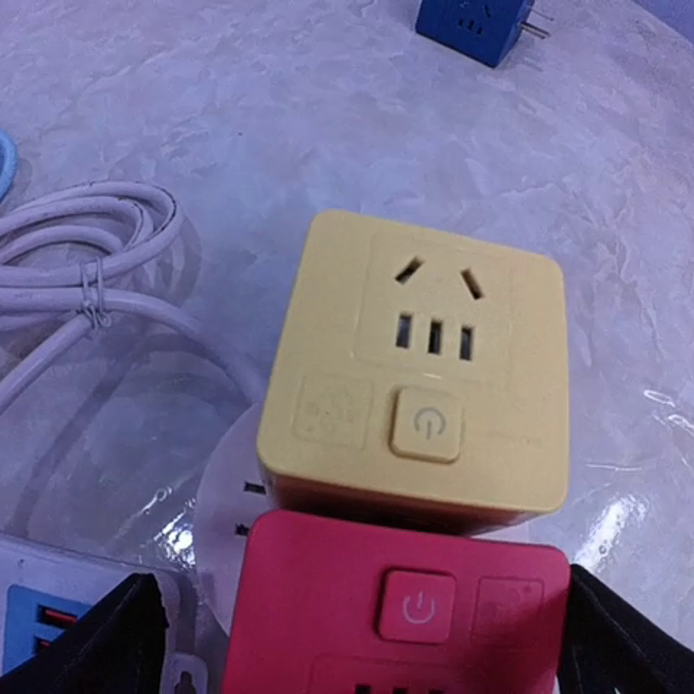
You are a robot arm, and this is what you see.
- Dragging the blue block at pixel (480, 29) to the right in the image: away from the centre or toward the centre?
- Away from the centre
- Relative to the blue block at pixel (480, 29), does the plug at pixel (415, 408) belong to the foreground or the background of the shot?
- The foreground
